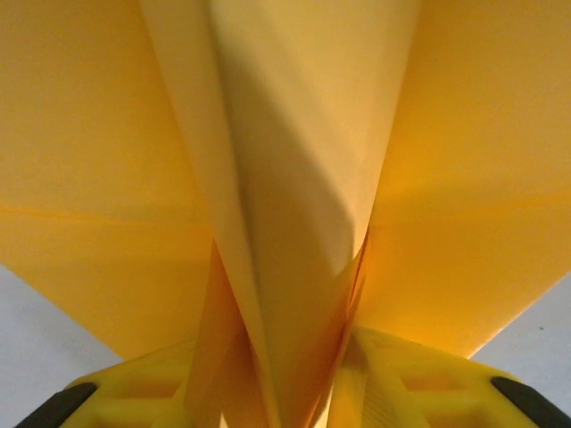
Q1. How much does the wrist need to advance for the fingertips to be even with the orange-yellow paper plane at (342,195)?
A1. 0.5 cm

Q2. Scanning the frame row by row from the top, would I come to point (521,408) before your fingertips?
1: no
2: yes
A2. 1

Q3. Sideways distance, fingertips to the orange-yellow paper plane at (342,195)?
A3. right by 1.1 cm

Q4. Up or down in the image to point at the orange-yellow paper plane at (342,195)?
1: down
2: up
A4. 2

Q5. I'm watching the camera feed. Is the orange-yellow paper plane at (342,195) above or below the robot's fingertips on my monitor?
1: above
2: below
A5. 1

